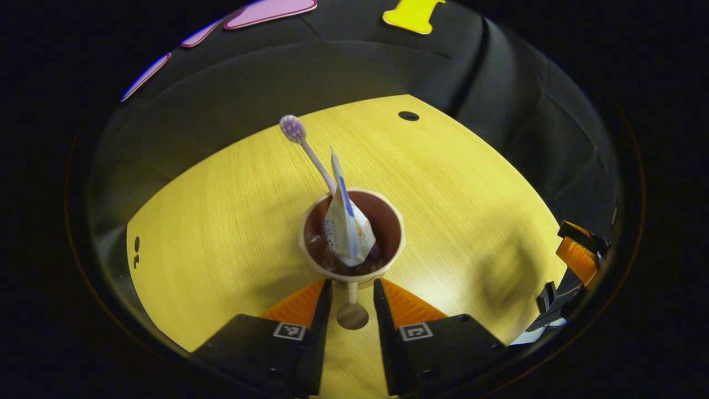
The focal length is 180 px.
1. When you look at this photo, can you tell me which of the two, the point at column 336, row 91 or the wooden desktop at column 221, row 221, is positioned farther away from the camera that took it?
The point at column 336, row 91.
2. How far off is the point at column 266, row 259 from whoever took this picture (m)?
The point at column 266, row 259 sits about 0.206 m away.
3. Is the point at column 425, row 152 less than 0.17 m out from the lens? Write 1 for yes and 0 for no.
0
